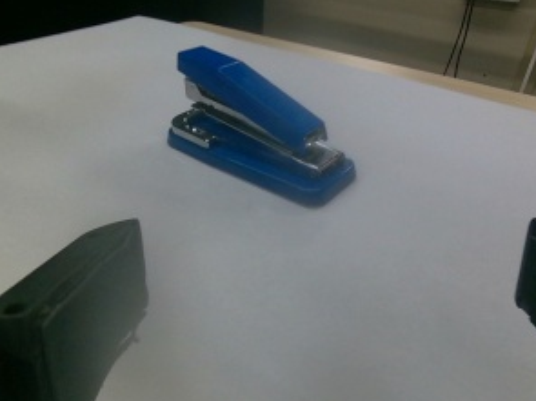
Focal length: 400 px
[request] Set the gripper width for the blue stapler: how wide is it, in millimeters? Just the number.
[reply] 59
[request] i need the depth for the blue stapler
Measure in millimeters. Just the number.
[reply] 252
